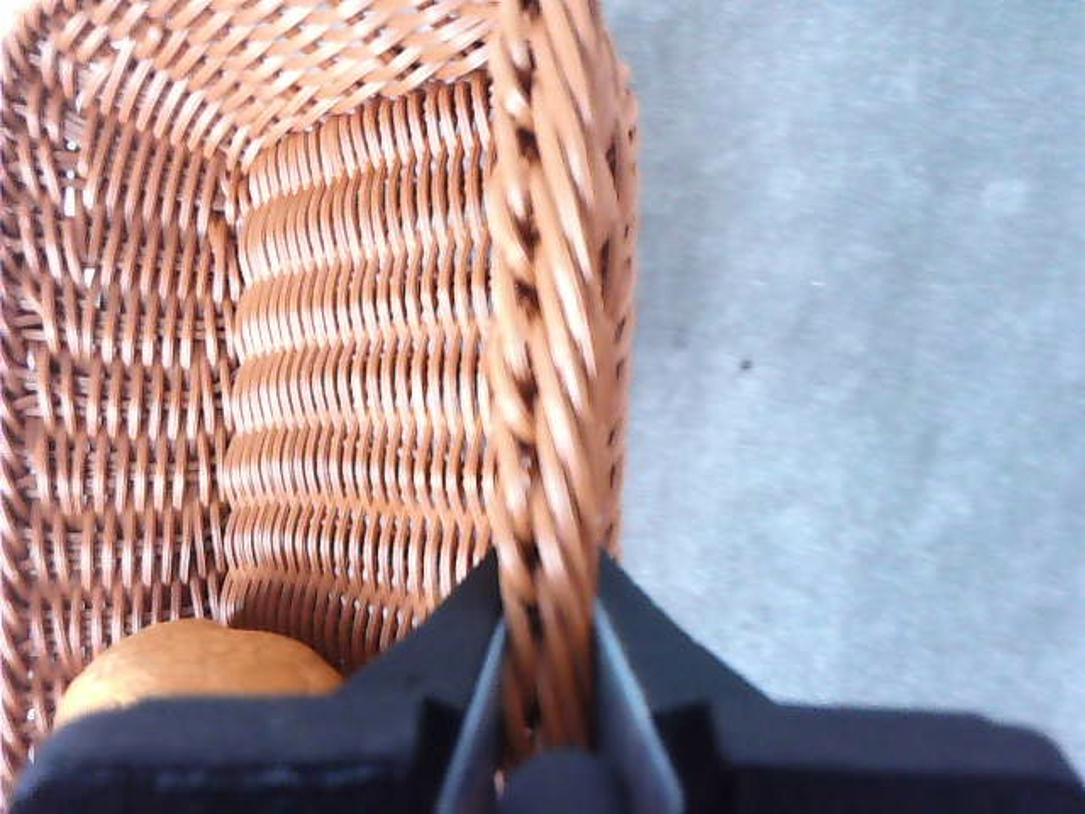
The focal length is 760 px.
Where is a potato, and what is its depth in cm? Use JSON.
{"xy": [195, 667], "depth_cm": 16.9}
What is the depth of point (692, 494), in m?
0.249
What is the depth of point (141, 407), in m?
0.222
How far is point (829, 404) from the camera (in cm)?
23.0
